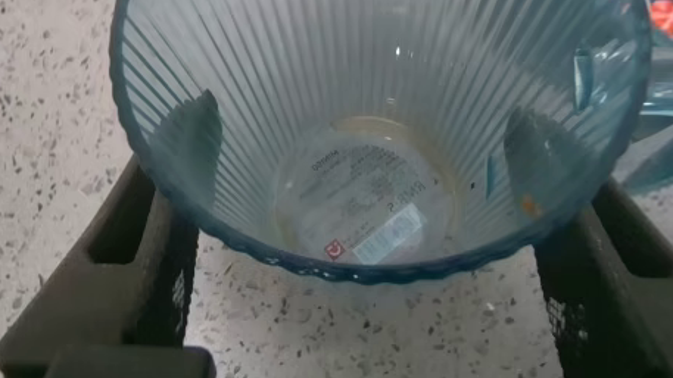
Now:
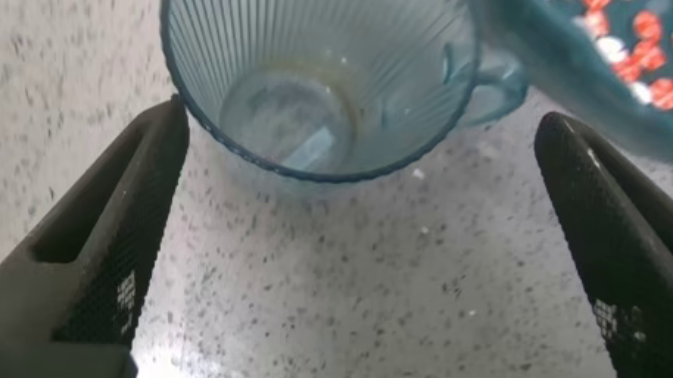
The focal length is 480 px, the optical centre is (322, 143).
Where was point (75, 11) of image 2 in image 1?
[71, 62]
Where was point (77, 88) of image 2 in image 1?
[72, 153]
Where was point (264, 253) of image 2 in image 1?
[297, 345]
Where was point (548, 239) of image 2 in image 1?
hidden
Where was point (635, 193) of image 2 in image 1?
on the gripper
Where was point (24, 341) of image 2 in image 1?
on the gripper
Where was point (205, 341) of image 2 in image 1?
out of view
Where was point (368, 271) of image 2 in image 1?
[425, 362]
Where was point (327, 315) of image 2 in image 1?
out of view
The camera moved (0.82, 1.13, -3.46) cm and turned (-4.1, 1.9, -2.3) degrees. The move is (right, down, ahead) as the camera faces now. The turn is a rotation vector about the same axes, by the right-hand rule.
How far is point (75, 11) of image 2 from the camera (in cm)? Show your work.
Same point in image 1: (71, 62)
Lens distortion: small
With the camera's turn undone = (71, 62) rotated by (4.1, -1.9, 2.3) degrees = (50, 14)
Parallax in x = 50 − 75 = -25 px
Pixels from centre = 50 − 322 = -272 px
Depth = (focal length × move right − pixels from centre × move ahead) / parallax = (480 × 0.82 − (-272) × (-3.46)) / (-25) = (393.6 − 941.12) / (-25) = -547.52 / (-25) = 21.9 cm
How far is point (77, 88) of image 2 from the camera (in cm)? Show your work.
Same point in image 1: (72, 153)
Lens distortion: small
With the camera's turn undone = (72, 153) rotated by (4.1, -1.9, 2.3) degrees = (51, 108)
Parallax in x = 51 − 77 = -26 px
Pixels from centre = 51 − 322 = -271 px
Depth = (focal length × move right − pixels from centre × move ahead) / parallax = (480 × 0.82 − (-271) × (-3.46)) / (-26) = (393.6 − 937.66) / (-26) = -544.06 / (-26) = 20.9 cm
